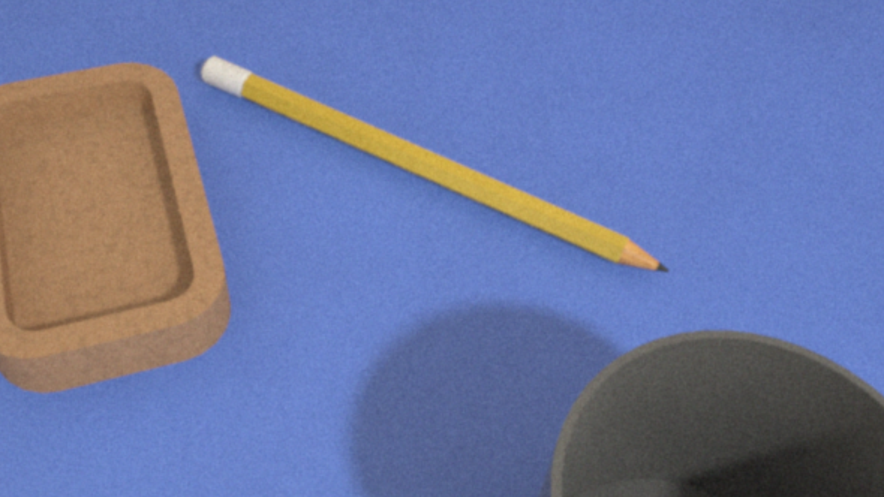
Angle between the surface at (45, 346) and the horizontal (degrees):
1
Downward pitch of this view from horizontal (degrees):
53
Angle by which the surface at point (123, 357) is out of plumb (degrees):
0
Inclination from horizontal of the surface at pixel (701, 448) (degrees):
89
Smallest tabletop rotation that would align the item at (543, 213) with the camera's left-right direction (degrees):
27
